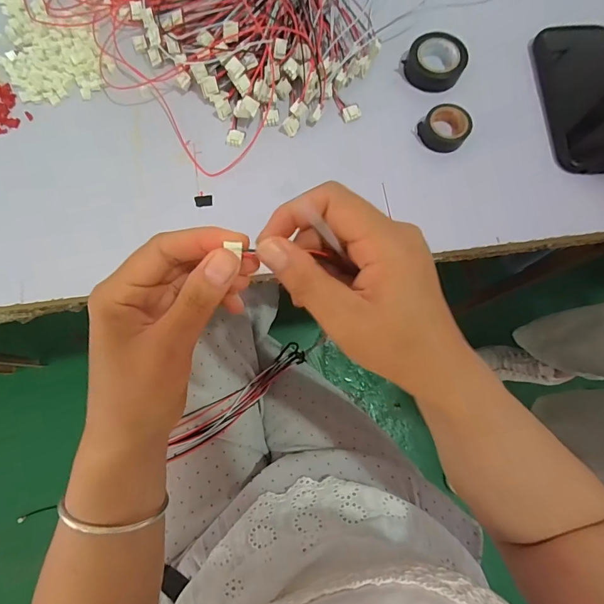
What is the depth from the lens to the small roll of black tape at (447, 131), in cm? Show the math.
Opposite edges: (463, 108), (426, 147)
Physical span parallel to the image plane ≈ 5.5 cm
Apparent span = sqrt((463 - 426)^2 + (147 - 108)^2) = 54 px
Focal length ≈ 380 px
Depth = focal length * physical span / apparent span = 380 * 5.5 / 54 = 38.7 cm
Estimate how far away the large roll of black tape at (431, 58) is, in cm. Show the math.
Opposite edges: (401, 61), (468, 61)
Physical span parallel to the image plane ≈ 7.2 cm
Apparent span = 468 - 401 = 67 px
Depth = focal length * physical span / apparent span = 380 * 7.2 / 67 = 40.8 cm
